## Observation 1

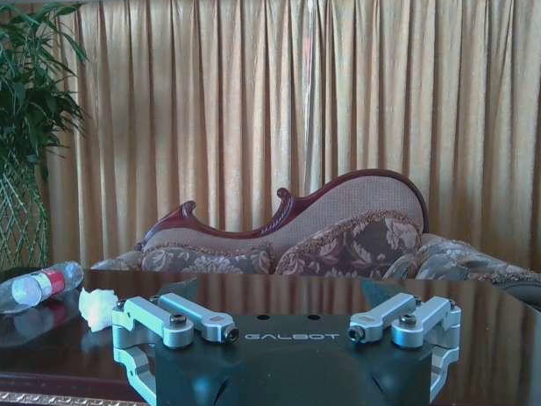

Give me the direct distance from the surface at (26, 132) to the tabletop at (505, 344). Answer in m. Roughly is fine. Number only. 2.3
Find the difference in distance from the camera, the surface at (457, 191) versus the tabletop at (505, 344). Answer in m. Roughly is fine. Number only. 2.0
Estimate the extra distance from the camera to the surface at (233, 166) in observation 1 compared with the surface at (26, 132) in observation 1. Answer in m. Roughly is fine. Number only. 0.6
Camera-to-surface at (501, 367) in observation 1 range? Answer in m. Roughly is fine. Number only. 0.4
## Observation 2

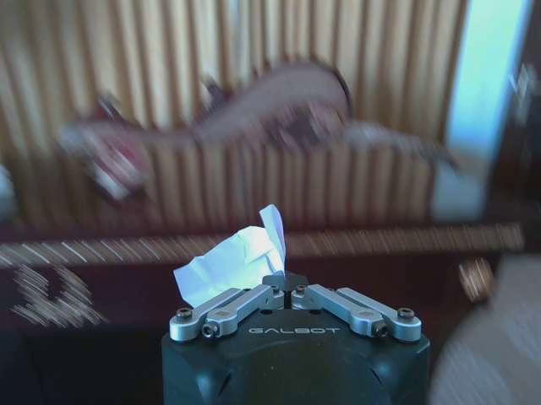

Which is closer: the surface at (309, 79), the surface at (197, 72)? surface at (309, 79)
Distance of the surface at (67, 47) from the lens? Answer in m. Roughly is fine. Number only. 2.1
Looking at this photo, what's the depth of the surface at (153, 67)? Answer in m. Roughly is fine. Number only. 2.2
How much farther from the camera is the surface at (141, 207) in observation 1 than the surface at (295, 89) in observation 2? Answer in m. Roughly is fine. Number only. 0.9
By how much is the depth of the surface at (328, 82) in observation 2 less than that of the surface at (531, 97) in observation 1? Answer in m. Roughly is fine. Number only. 0.5
